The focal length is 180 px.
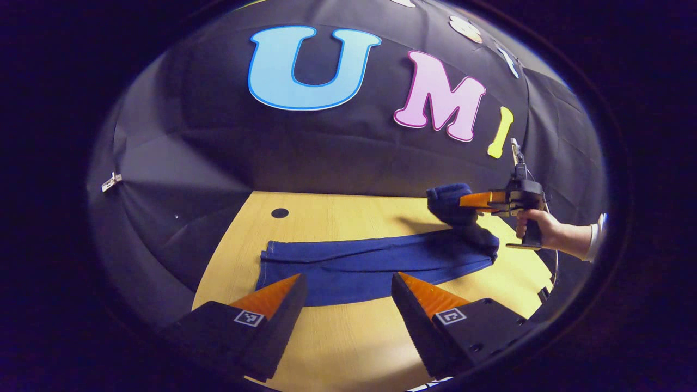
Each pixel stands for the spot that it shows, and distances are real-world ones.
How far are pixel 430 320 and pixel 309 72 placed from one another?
51.5 cm

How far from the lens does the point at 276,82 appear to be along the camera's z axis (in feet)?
1.018

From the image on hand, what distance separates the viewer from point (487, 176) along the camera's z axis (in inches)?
25.53

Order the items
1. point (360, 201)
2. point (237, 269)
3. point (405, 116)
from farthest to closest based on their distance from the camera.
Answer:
point (360, 201), point (405, 116), point (237, 269)

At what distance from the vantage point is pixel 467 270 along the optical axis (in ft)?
1.183

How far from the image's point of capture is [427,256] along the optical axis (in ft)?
1.369

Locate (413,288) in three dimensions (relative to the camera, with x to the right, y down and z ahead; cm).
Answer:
(5.1, 8.0, 11.4)

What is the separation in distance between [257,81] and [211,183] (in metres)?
0.395

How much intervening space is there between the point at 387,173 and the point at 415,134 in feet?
0.599

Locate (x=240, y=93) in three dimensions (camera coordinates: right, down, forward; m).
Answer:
(-0.285, -0.319, 0.314)

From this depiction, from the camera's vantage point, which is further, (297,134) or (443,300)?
(297,134)

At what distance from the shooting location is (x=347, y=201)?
62.4 centimetres

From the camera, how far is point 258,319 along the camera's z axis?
64mm

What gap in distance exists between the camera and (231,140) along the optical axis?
404mm

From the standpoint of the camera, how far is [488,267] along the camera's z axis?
0.367m

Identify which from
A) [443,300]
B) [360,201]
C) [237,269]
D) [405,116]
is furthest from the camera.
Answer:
[360,201]

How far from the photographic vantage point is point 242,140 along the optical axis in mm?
416

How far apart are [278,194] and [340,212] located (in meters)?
0.246

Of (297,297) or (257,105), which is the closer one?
(297,297)

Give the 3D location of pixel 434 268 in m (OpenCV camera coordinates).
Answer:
(0.220, 0.199, 0.376)

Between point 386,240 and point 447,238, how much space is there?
0.729 feet

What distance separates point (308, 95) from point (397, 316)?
1.955 feet

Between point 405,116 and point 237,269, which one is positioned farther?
point 405,116
